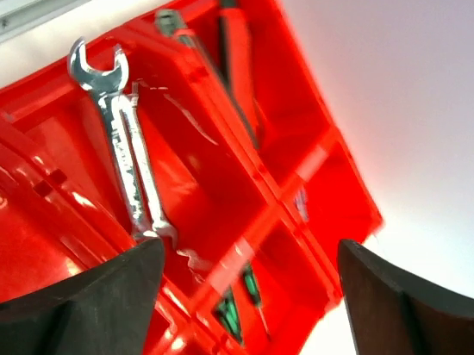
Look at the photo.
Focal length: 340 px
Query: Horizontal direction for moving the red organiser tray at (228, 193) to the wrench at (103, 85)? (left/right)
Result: left
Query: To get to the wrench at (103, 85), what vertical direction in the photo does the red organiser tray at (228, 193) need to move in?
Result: up
